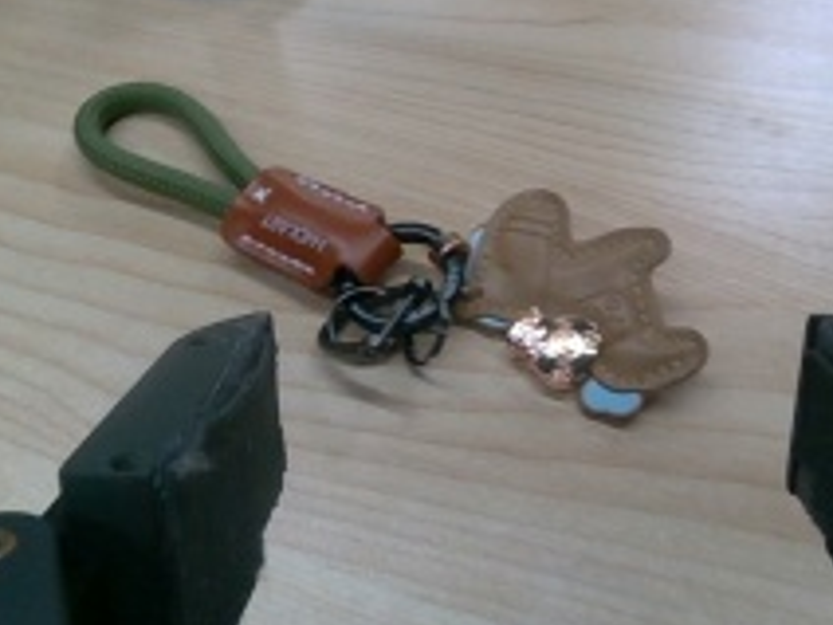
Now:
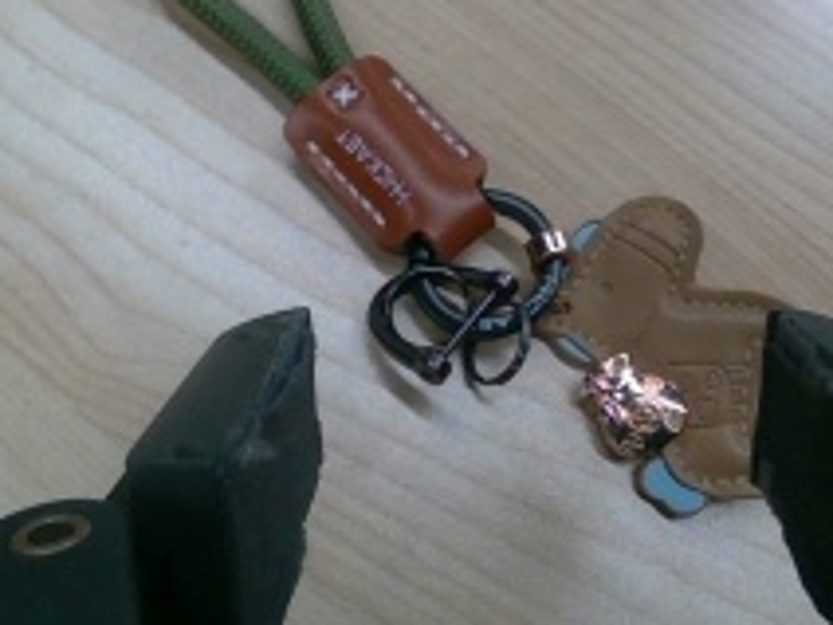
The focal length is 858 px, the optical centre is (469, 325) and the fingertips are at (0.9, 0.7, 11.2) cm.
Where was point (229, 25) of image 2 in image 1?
[163, 180]
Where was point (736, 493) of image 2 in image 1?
[664, 382]
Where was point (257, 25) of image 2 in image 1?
[183, 174]
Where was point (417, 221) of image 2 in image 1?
[338, 259]
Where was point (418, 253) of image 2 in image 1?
[344, 285]
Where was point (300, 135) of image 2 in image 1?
[235, 234]
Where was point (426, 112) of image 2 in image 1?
[328, 192]
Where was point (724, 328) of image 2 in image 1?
[609, 264]
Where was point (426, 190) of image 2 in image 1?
[340, 239]
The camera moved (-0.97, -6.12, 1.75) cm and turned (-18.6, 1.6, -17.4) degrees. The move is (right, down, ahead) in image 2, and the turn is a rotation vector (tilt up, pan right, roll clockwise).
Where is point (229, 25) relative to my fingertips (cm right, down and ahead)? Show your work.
Match in image 1: (163, 180)
Lens distortion: small
Corrected for the turn = (163, 180) rotated by (18.6, -1.6, 17.4) degrees = (204, -242)
Shift in y = -242 − 25 = -267 px
Pixels from centre = -242 − 325 = -567 px
Depth = (focal length × move down − pixels from centre × move ahead) ÷ shift = (858 × (-6.12) − (-567) × 1.75) ÷ (-267) = (-5250.96 − (-992.25)) ÷ (-267) = -4258.71 ÷ (-267) = 16.0 cm
Right of the camera = (x − centre x) × depth ÷ focal length = (229 − 469) × 16.0 ÷ 858 = -4.5 cm
Down from the camera = (y − centre y) × depth ÷ focal length = (25 − 325) × 16.0 ÷ 858 = -5.6 cm
Offset = (right, down, depth) − fingertips = (-4.5, -5.6, 16.0) − (0.9, 0.7, 11.2) = (-5.4, -6.3, 4.8) cm
Would closing now pinch that exact spot? no
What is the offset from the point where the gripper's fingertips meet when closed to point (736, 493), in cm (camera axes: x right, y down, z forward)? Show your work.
Match in image 1: (664, 382)
Lens distortion: small
Corrected for the turn = (664, 382) rotated by (18.6, -1.6, 17.4) degrees = (659, 157)
Shift in y = 157 − 493 = -336 px
Pixels from centre = 157 − 325 = -168 px
Depth = (focal length × move down − pixels from centre × move ahead) ÷ shift = (858 × (-6.12) − (-168) × 1.75) ÷ (-336) = (-5250.96 − (-294)) ÷ (-336) = -4956.96 ÷ (-336) = 14.8 cm
Right of the camera = (x − centre x) × depth ÷ focal length = (736 − 469) × 14.8 ÷ 858 = 4.6 cm
Down from the camera = (y − centre y) × depth ÷ focal length = (493 − 325) × 14.8 ÷ 858 = 2.9 cm
Offset = (right, down, depth) − fingertips = (4.6, 2.9, 14.8) − (0.9, 0.7, 11.2) = (3.7, 2.2, 3.6) cm
Would closing now pinch that exact spot? no
